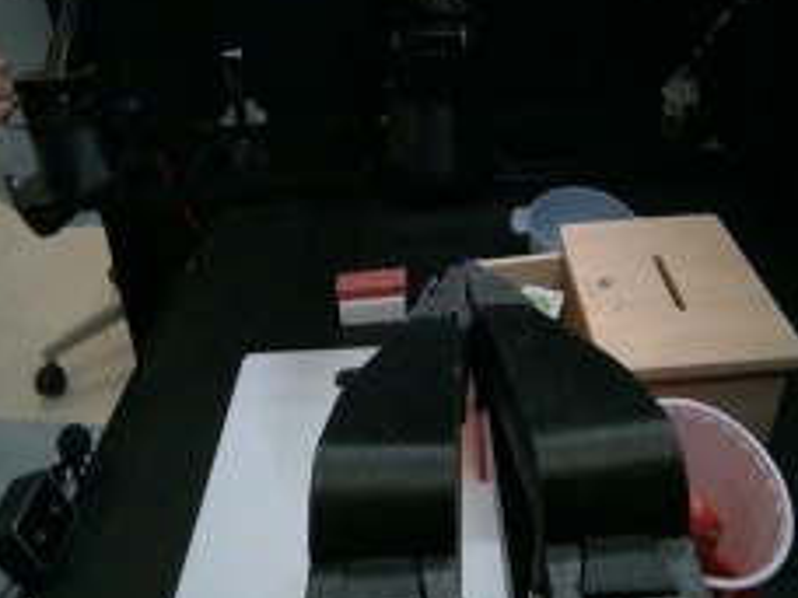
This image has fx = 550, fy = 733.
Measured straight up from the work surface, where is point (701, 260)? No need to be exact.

112 mm

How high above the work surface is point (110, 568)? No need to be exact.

0 mm

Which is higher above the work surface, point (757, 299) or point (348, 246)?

point (757, 299)

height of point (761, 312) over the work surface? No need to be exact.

112 mm

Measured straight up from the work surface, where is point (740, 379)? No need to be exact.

93 mm

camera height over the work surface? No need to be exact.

360 mm

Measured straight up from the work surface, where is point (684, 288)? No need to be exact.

112 mm

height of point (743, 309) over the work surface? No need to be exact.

112 mm

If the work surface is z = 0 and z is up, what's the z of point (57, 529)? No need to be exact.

18 mm

